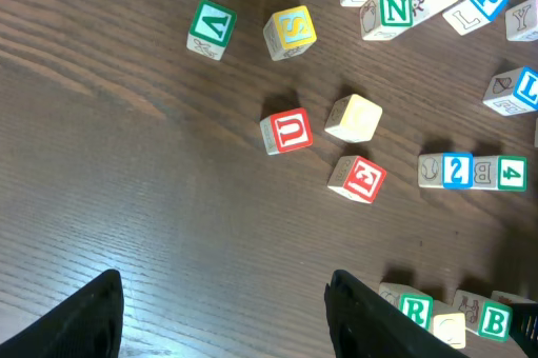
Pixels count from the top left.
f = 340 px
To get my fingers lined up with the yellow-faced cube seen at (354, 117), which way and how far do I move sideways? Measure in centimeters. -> right by 10.6
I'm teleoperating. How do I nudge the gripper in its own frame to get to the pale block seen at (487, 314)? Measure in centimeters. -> right by 22.8, down by 16.7 and forward by 13.6
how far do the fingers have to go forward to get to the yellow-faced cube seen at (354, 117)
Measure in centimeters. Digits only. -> 19.4
